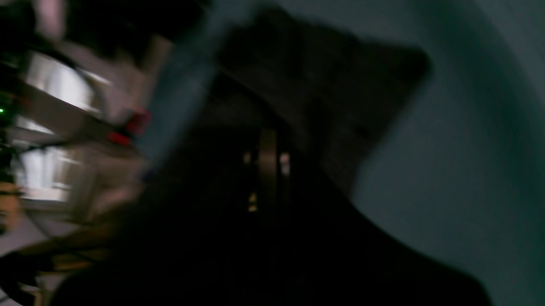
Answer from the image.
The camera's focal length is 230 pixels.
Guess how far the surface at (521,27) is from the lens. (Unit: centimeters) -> 9.9 centimeters
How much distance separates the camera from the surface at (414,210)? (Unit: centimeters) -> 11.6 centimeters
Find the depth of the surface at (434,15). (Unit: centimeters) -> 12.4 centimeters
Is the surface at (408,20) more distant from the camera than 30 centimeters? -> nope
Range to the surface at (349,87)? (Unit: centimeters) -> 15.0 centimeters
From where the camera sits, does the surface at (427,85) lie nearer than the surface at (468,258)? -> nope
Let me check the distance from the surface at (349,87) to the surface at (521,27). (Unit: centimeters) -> 7.9 centimeters
